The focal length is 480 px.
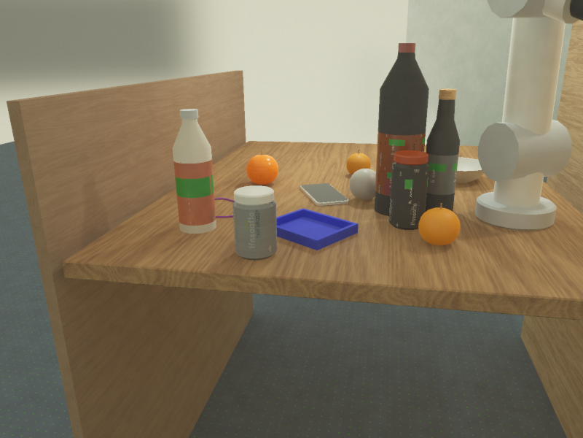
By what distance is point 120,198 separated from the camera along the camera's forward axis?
36.35 inches

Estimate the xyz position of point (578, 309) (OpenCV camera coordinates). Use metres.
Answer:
(0.365, 0.115, 0.614)

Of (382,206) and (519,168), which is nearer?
(519,168)

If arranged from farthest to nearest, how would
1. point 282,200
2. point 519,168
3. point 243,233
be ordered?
point 282,200
point 519,168
point 243,233

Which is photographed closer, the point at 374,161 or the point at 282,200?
the point at 282,200

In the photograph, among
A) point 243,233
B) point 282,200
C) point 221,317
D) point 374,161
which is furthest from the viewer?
point 221,317

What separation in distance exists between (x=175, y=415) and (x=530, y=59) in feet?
3.669

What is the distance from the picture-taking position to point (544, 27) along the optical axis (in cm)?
76.3

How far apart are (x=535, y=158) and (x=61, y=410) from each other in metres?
1.431

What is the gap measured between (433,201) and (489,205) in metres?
0.100

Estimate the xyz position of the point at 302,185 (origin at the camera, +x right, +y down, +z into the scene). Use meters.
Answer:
(0.026, -0.076, 1.108)

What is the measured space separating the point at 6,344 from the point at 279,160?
1.246m

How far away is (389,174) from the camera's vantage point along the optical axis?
0.899m

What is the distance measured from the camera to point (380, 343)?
1750 mm

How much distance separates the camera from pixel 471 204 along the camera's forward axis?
3.249 ft

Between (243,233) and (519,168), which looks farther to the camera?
(519,168)

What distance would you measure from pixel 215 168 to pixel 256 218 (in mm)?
650

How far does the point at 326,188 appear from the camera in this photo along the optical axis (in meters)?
1.083

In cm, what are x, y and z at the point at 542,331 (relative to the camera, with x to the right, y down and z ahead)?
(80.7, 36.0, 155.3)

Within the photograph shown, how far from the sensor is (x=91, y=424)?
865mm

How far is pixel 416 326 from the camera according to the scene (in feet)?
6.081

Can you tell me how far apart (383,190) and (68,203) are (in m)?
0.551

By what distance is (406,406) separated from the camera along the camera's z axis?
4.725 ft
